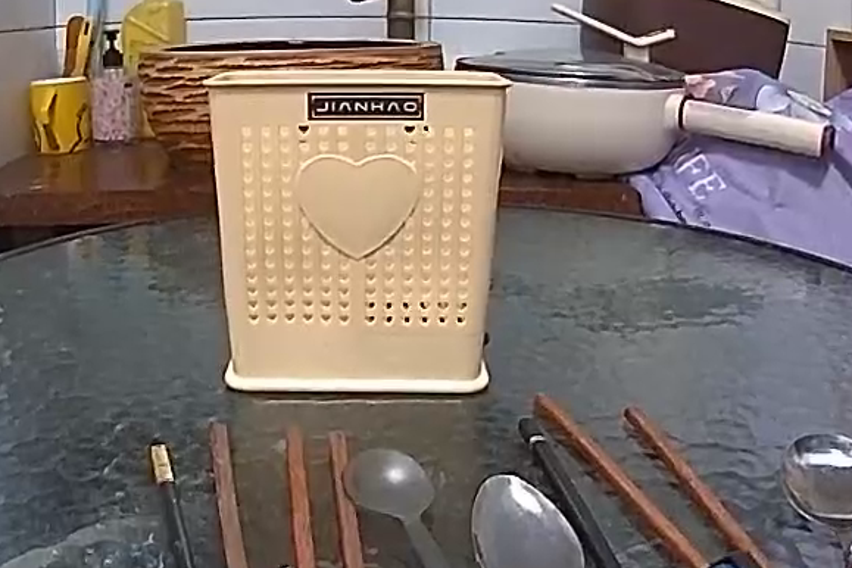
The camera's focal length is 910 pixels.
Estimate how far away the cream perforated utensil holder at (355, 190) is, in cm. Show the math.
True size ≈ 13.1 cm
Edge pixels: (219, 230), (493, 233)
Size in pixels = √((493 − 219)² + (233 − 230)²) = 274 px
Distance from the camera = focal length × true size / size in pixels = 910 × 13.1 / 274 = 43.5 cm
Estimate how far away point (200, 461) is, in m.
0.39
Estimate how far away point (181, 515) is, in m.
0.34
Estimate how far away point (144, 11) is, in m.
1.28
